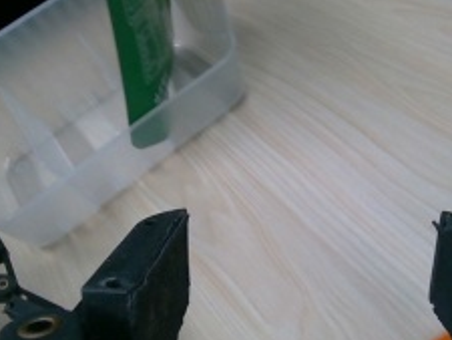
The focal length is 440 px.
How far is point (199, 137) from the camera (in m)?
0.358
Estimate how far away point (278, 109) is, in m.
0.352
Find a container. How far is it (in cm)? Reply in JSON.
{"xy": [25, 155], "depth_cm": 40.5}
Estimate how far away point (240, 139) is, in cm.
34.4
